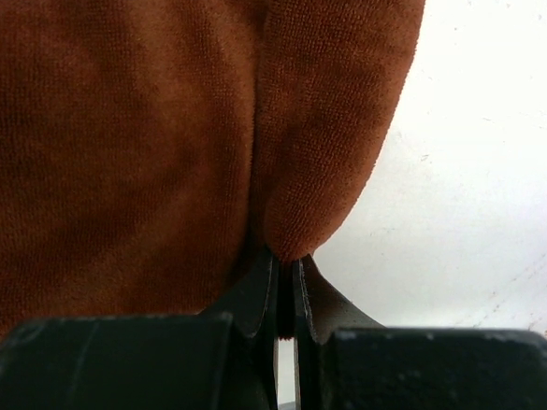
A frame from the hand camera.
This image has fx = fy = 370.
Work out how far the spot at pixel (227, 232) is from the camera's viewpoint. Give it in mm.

151

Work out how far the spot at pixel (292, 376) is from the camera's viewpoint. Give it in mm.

209

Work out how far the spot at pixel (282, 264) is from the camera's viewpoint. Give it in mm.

128

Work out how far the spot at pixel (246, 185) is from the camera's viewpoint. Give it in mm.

145

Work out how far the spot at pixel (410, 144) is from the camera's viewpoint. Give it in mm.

192

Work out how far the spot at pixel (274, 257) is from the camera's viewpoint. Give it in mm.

128

